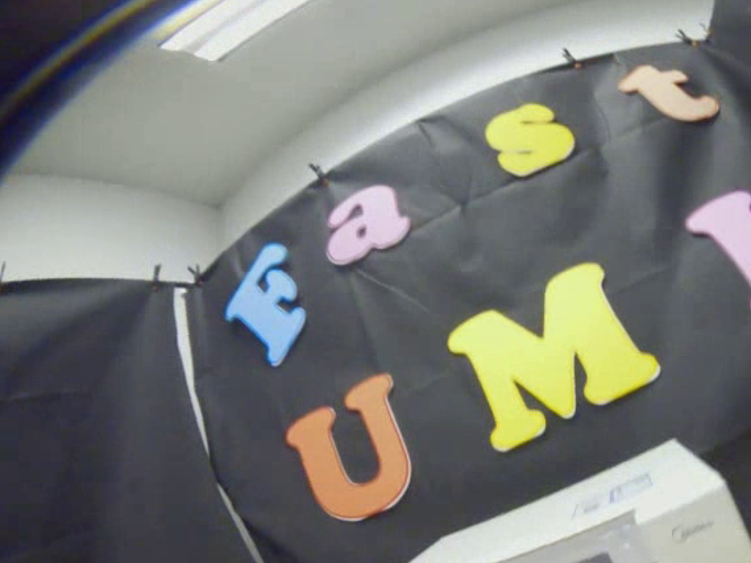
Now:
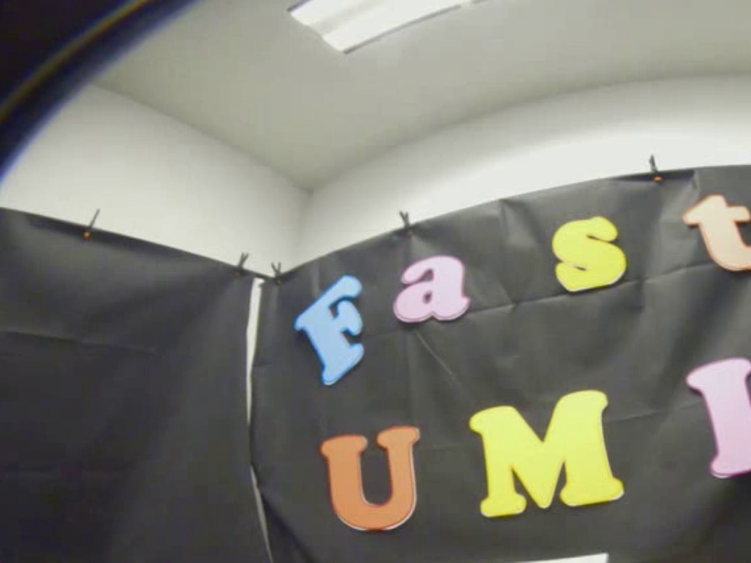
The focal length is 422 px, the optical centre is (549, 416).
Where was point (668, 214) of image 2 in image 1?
[601, 90]
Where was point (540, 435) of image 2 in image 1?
[537, 331]
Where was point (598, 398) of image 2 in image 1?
[592, 271]
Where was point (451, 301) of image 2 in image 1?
[389, 226]
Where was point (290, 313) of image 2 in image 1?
[219, 307]
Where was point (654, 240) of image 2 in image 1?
[595, 113]
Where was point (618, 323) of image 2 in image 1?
[586, 192]
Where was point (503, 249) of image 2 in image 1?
[433, 160]
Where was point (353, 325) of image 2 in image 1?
[288, 290]
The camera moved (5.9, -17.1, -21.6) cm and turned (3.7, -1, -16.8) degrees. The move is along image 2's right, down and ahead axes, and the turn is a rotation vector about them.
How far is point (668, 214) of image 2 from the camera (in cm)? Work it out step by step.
In image 1: (601, 90)
Lens distortion: too large to triangulate
Estimated depth ≈ 102.9 cm
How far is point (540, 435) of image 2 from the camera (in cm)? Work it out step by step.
In image 1: (537, 331)
Lens distortion: too large to triangulate
Estimated depth ≈ 99.8 cm
